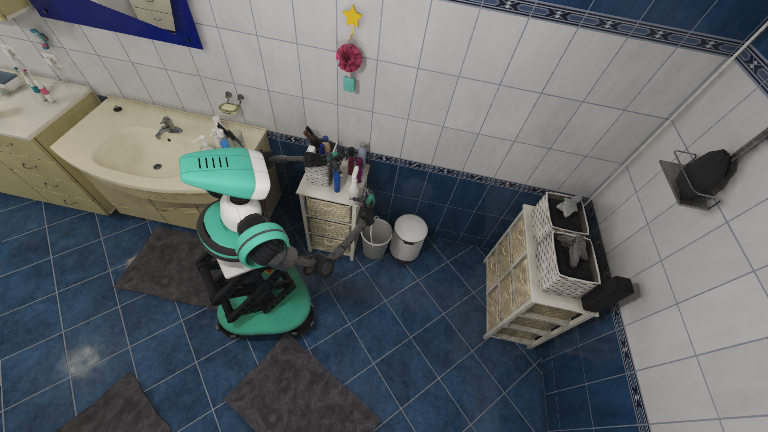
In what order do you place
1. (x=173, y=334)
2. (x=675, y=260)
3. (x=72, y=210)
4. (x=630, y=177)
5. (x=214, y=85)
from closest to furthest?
(x=675, y=260) → (x=630, y=177) → (x=214, y=85) → (x=173, y=334) → (x=72, y=210)

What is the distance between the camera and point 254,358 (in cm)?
201.2

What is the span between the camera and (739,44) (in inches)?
49.08

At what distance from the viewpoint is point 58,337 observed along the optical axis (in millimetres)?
1965

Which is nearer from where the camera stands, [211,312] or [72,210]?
[211,312]

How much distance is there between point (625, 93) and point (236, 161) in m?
1.694

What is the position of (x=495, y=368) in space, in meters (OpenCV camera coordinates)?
(0.733, 1.003, 2.128)

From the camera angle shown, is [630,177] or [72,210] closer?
[630,177]

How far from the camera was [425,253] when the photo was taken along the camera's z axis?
8.454 feet

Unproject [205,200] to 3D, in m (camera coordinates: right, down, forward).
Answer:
(-1.026, -0.089, 1.858)

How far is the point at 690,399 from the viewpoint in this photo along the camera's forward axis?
1.170 metres

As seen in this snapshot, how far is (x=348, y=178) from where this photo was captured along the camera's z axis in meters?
1.994

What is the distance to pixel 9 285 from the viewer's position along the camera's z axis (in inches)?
83.00

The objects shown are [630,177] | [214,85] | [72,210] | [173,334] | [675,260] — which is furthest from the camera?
[72,210]

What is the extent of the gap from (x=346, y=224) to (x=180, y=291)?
123.0cm

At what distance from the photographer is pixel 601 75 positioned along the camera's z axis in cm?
143.0

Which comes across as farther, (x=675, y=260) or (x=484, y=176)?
(x=484, y=176)

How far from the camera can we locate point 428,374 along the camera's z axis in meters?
2.064

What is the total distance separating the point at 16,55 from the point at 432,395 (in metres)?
3.260

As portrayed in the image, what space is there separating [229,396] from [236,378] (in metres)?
0.098

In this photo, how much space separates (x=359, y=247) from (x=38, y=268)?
217.9 cm

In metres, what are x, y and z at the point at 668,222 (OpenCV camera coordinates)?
(1.250, 0.029, 1.422)

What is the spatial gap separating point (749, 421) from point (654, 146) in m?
1.166
